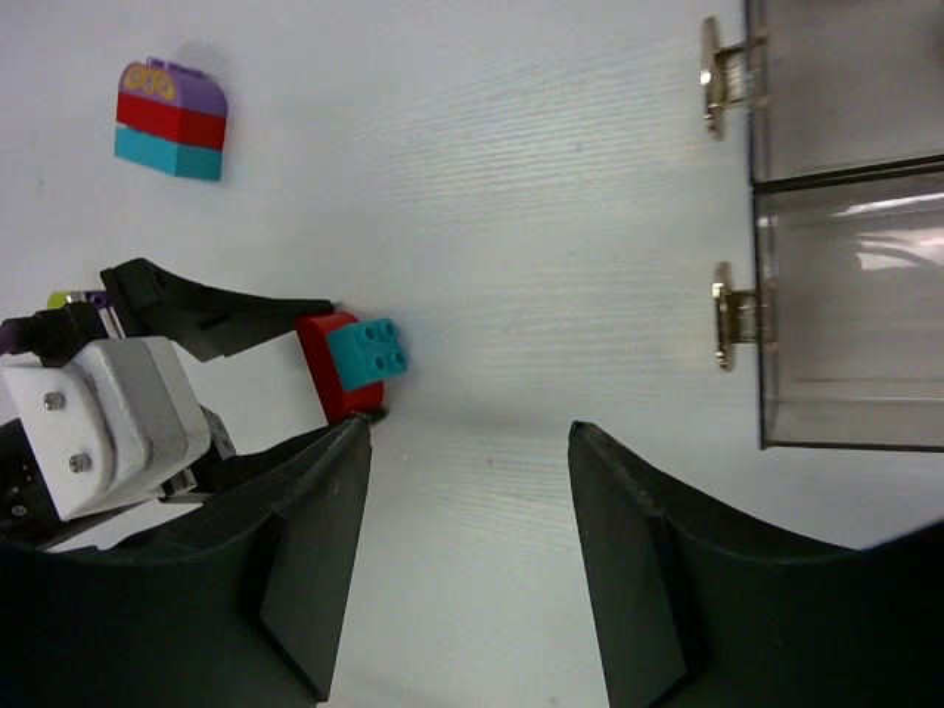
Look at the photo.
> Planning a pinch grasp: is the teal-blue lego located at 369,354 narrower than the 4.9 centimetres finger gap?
yep
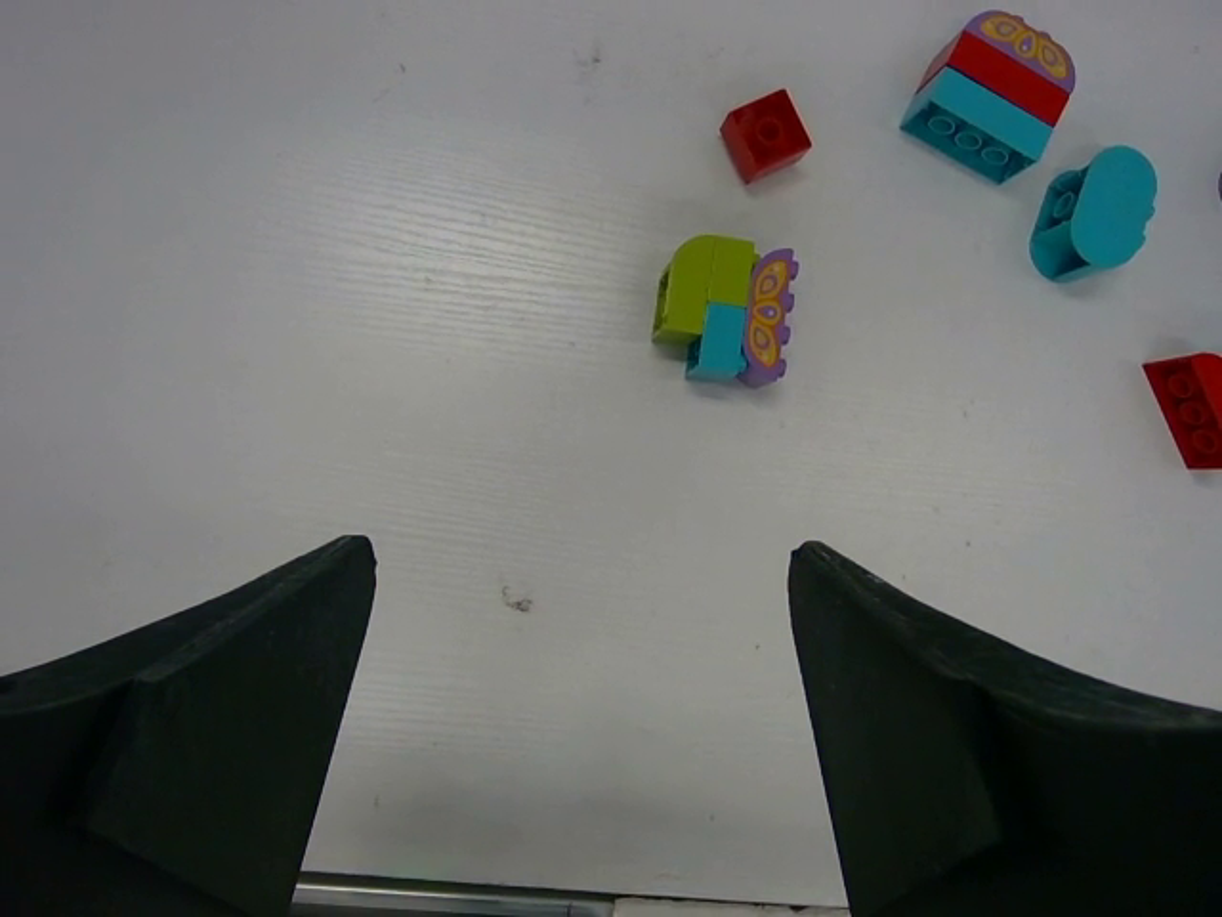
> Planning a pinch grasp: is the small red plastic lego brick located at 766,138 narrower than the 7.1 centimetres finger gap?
yep
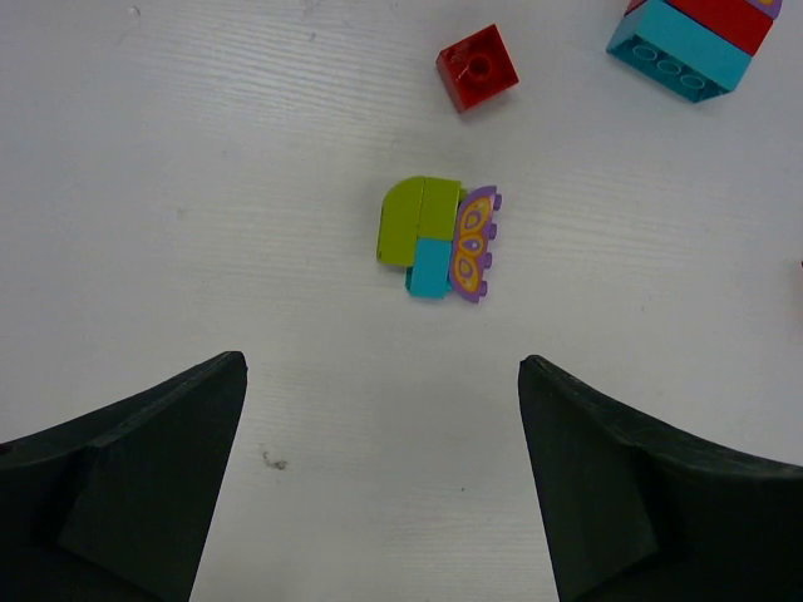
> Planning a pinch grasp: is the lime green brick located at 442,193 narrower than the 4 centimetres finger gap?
yep
